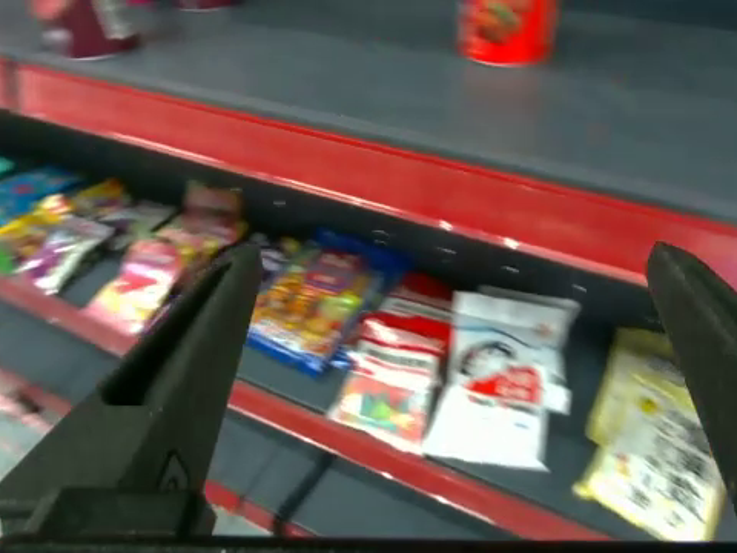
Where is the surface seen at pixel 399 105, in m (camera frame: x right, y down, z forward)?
(0.021, -0.109, 0.324)

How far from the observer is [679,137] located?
28.1cm

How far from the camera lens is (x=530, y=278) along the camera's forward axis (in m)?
0.705

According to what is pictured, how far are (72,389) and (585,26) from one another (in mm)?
1211

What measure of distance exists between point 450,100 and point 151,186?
0.842m

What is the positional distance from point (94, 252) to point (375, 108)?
731 mm

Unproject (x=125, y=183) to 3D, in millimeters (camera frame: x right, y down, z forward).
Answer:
(-481, -185, 1063)

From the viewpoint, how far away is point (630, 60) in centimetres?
36.8

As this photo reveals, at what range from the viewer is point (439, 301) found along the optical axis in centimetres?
73.3

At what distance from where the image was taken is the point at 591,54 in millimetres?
378

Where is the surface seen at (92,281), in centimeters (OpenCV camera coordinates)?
(-43.6, 0.9, 85.5)

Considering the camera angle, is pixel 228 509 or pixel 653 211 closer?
pixel 653 211

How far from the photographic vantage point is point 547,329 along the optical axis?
0.633 meters

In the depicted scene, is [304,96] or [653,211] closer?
[653,211]

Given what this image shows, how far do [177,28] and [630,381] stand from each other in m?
0.615

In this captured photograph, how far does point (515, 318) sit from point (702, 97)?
374mm

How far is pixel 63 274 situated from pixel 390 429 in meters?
0.593

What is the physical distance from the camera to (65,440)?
0.251 ft

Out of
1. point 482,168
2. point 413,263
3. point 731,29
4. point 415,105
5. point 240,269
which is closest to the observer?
point 240,269

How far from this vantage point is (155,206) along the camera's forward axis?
3.258ft

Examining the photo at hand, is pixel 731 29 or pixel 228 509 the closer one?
pixel 731 29

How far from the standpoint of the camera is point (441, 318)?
2.247ft

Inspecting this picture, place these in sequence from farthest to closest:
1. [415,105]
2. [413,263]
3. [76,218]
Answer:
1. [76,218]
2. [413,263]
3. [415,105]
